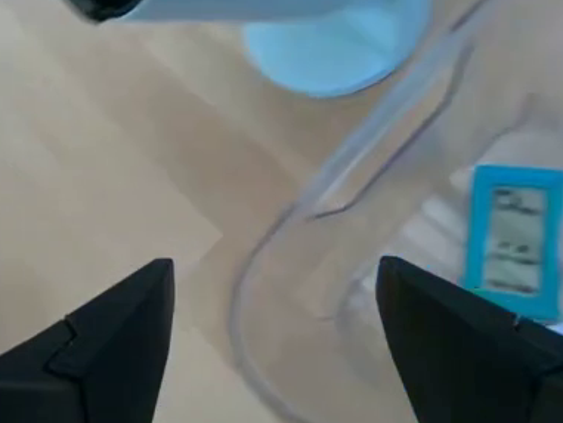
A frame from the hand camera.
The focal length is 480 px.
**Question:** The point at (90, 33) — depth, in inches?
**Answer:** 12.7 in.

**Question:** Next: the point at (340, 53) or the point at (21, 135), which is closer to the camera?
**Answer:** The point at (340, 53).

**Question:** State how much farther from the camera the point at (18, 85) is than the point at (312, 92). Give it in inches.
**Answer:** 2.7 in.

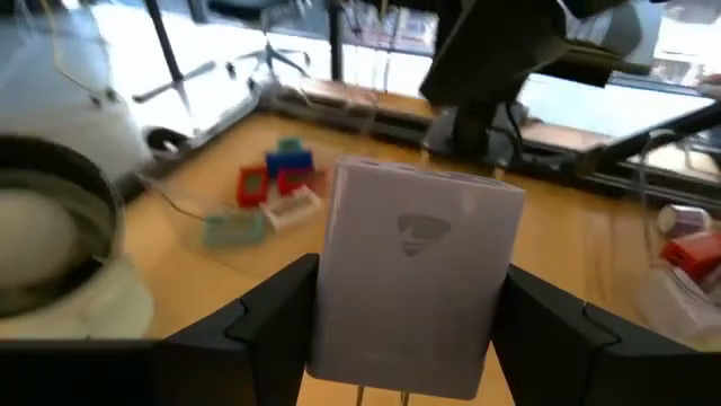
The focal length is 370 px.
**Question:** The point at (513, 97) — depth, in inches?
**Answer:** 18.5 in.

**Question:** Next: the point at (141, 303) or the point at (532, 355), which is closer to the camera?
**Answer:** The point at (532, 355).

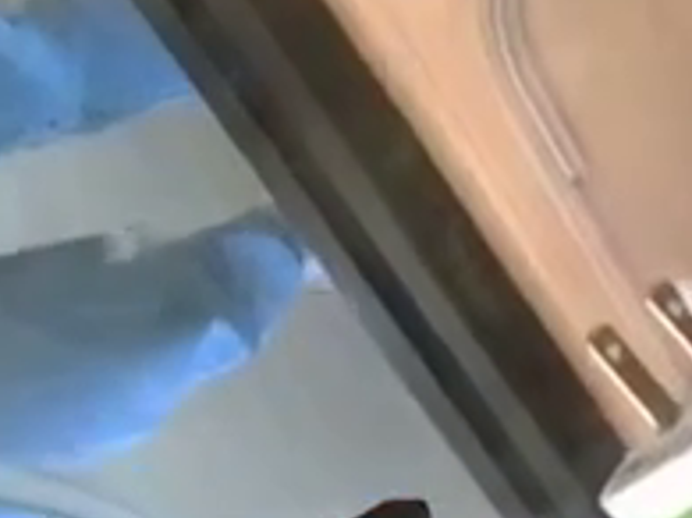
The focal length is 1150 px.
**Question:** The point at (438, 416) — depth, in inches?
**Answer:** 7.9 in.

